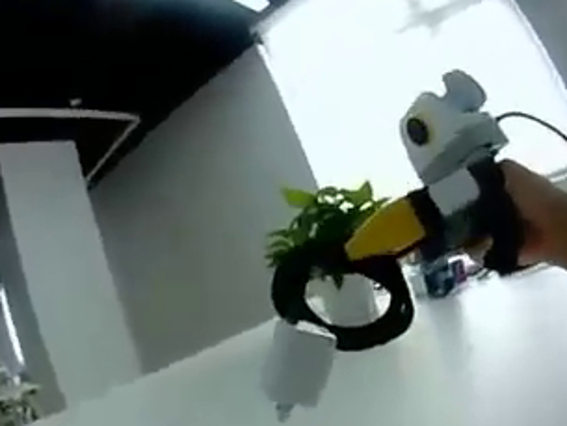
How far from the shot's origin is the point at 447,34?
207.2cm

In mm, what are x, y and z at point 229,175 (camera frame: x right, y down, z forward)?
(-405, -286, 2995)

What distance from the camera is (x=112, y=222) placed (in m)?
3.817

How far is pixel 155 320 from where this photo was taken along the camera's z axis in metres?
3.542

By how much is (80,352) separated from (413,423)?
9.395 ft

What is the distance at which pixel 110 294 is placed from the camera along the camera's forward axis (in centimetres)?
291.1

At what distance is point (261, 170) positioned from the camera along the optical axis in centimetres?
284.1

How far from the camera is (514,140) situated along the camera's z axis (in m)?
1.952

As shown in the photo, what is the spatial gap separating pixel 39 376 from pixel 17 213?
1.317 metres

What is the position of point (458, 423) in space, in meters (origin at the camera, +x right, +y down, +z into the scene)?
(0.167, 0.172, 0.290)

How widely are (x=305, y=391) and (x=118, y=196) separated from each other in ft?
12.826

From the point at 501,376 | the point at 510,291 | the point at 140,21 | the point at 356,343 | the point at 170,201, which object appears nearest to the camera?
the point at 356,343

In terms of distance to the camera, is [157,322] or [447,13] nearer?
[447,13]

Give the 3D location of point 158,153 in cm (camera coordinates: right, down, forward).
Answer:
(-109.1, -55.2, 338.6)

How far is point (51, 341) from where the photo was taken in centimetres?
237.2

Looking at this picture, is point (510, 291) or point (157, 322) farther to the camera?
point (157, 322)

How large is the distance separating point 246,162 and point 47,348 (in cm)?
201.4

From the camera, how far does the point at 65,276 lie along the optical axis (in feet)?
8.744

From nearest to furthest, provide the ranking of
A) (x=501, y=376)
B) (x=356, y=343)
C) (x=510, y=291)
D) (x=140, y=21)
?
(x=356, y=343)
(x=501, y=376)
(x=510, y=291)
(x=140, y=21)

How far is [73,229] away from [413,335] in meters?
2.941

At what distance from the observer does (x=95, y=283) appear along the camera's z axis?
111.88 inches

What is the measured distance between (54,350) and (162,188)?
1.676 m

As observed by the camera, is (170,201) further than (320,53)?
Yes
